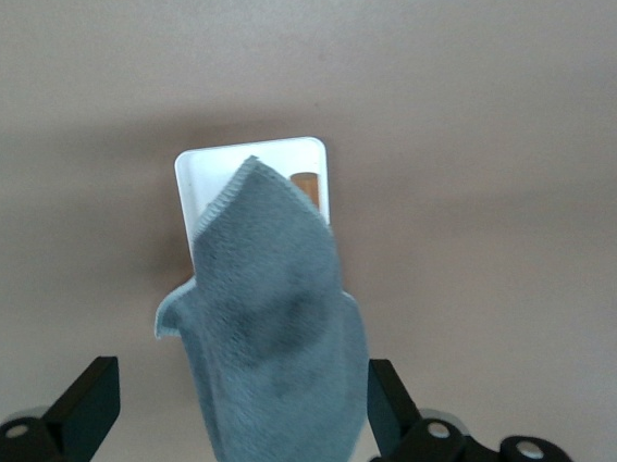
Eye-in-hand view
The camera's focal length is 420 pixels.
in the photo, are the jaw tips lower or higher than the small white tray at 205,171 In the photo, the jaw tips appear lower than the small white tray at 205,171.
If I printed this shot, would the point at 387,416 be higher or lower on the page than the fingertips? The point at 387,416 is lower in the shot.
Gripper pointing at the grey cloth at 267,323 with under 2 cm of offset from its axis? Yes
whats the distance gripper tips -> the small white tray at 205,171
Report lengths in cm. 16.1 cm from the fingertips.
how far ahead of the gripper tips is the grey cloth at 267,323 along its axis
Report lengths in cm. Something like 3.3 cm.
